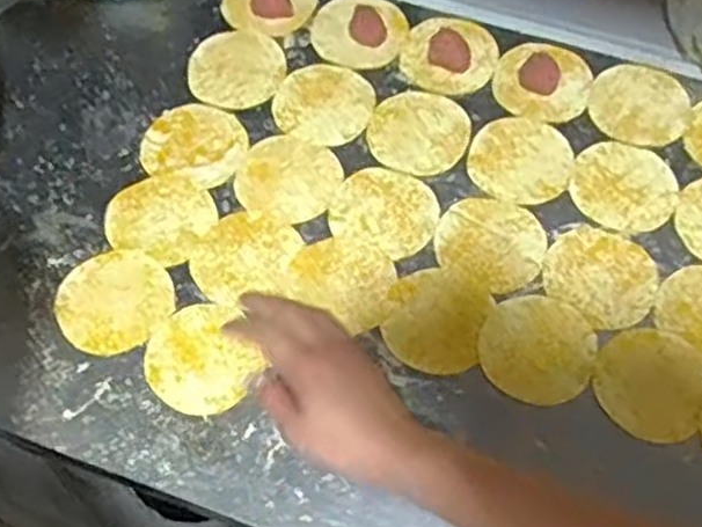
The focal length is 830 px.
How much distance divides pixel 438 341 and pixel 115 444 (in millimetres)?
236

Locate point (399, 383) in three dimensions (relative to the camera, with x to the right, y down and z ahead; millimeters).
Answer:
(34, 85, 577)

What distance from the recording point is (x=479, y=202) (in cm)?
65.7

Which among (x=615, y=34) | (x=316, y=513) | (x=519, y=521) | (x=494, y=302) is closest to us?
(x=519, y=521)

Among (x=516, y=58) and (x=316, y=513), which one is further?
(x=516, y=58)

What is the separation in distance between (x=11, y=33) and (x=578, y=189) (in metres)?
0.506

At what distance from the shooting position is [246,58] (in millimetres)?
730

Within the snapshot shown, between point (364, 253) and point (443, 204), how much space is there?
7.8cm

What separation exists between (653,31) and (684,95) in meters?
0.090

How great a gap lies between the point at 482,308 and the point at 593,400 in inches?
4.04

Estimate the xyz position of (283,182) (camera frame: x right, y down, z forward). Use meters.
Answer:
(-0.054, -0.064, 0.668)

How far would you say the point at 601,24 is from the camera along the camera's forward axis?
2.593 ft

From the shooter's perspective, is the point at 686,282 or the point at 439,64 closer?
the point at 686,282

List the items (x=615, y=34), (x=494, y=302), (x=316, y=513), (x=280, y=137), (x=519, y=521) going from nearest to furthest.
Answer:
1. (x=519, y=521)
2. (x=316, y=513)
3. (x=494, y=302)
4. (x=280, y=137)
5. (x=615, y=34)

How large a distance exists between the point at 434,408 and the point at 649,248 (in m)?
0.216

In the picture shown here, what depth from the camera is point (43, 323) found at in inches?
23.78

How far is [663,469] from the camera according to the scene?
0.542 m

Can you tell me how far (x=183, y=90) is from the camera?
720 mm

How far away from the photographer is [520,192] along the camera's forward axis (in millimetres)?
661

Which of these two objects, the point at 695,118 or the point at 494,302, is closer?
the point at 494,302

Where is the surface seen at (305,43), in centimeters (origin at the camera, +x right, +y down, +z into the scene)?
(-4.0, -19.3, 74.6)

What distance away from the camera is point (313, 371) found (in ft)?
1.604

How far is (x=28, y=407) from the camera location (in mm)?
569
